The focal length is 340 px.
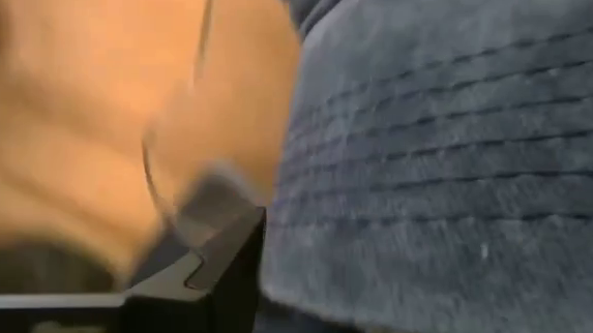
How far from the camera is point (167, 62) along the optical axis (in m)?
0.24

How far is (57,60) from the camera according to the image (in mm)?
275

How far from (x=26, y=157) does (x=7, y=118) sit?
0.126ft

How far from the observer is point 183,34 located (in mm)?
239

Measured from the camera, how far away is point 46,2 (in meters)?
0.28

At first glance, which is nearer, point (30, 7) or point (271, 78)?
point (271, 78)

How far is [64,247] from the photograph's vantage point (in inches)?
11.32

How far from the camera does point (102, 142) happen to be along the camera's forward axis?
268 millimetres

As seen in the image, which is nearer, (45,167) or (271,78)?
(271,78)

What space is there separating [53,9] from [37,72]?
0.05 metres

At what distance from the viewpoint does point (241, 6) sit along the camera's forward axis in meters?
0.22

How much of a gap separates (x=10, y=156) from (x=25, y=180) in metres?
0.03

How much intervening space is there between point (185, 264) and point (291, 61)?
173mm

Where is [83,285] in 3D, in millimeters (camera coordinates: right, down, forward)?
(-178, 100, 281)

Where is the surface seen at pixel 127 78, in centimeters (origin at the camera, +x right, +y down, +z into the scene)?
(-12.7, -6.7, 25.5)

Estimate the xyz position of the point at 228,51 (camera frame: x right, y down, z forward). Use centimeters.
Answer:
(-4.6, -7.8, 23.0)

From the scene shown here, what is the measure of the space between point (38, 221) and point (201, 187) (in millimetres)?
168

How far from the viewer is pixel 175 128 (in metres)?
0.25

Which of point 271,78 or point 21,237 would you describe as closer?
point 271,78

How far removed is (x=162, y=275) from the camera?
0.07 metres

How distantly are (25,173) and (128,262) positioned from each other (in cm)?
12.8
